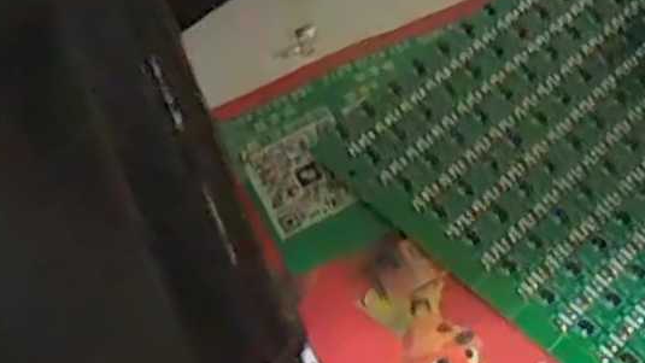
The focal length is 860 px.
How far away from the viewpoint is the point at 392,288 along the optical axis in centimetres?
18.1

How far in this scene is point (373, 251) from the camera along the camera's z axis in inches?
7.31

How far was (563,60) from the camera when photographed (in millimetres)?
203

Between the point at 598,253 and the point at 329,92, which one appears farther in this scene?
the point at 329,92

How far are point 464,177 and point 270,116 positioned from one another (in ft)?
0.162

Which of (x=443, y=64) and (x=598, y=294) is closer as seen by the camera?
(x=598, y=294)

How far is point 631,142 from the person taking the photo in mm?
190

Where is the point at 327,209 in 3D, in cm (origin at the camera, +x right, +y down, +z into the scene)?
(0.1, 0.6, 19.3)

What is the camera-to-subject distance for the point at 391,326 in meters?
0.177

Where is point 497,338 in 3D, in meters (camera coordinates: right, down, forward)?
(0.035, 0.032, 0.171)

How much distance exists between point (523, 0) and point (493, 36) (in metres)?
0.014

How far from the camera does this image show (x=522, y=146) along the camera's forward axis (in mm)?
192

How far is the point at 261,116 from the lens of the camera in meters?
0.208

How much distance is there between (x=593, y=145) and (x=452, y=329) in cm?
5.4

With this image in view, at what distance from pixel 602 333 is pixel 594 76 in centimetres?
6.5

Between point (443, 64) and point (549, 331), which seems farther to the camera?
point (443, 64)

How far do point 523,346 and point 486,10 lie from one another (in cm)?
8.7

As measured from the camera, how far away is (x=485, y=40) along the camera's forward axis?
8.22 inches

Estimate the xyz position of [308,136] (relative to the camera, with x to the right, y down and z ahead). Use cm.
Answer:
(-0.3, -1.0, 20.2)

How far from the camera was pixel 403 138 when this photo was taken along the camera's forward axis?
0.646ft
